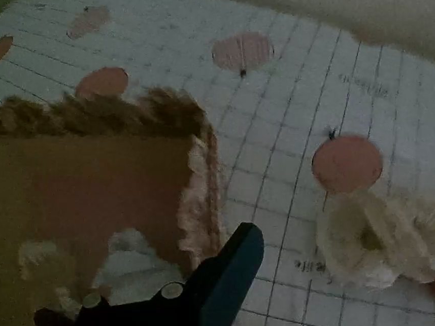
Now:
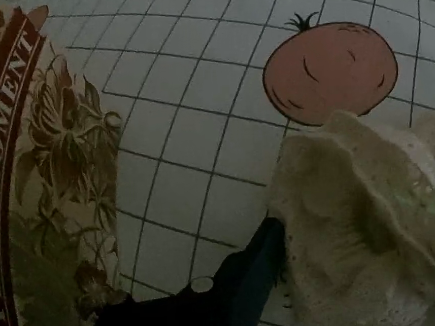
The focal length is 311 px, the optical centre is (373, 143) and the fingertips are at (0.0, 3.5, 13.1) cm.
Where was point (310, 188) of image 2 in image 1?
[340, 224]
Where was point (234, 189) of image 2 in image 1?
[300, 224]
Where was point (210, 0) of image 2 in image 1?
[272, 109]
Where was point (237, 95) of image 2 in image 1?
[299, 174]
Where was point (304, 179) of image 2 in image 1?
[339, 220]
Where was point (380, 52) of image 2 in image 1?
[374, 154]
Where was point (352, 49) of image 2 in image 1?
[359, 152]
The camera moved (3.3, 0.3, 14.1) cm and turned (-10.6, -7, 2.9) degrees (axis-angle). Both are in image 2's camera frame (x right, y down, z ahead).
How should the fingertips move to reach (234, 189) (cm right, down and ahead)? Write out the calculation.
In image 1: (300, 224)
Lens distortion: noticeable, but triangulation still works here
Corrected for the turn = (300, 224) rotated by (10.6, 7, -2.9) degrees = (343, 166)
Disparity in x = 343 − 234 = 109 px
Pixels from centre = 343 − 373 = -30 px
Depth = (focal length × move right − pixels from centre × move ahead) / disparity = (311 × 3.3 − (-30) × 14.1) / 109 = (1026.3 − (-423)) / 109 = 1449.3 / 109 = 13.3 cm
Right of the camera ≈ -6.4 cm
Down from the camera ≈ 2.1 cm
From the fingertips = (right, down, depth) − fingertips = (-6.4, 2.1, 13.3) − (0.0, 3.5, 13.1) = (-6.4, -1.4, 0.2) cm
Is that point where the fingertips would close? no
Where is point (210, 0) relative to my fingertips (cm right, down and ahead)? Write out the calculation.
In image 1: (272, 109)
Lens distortion: too large to triangulate
Depth ≈ 15.7 cm
Right of the camera ≈ -9.9 cm
Down from the camera ≈ -8.7 cm
From the fingertips = (right, down, depth) − fingertips = (-9.9, -8.7, 15.7) − (0.0, 3.5, 13.1) = (-9.9, -12.2, 2.6) cm
Is that point where the fingertips would close? no
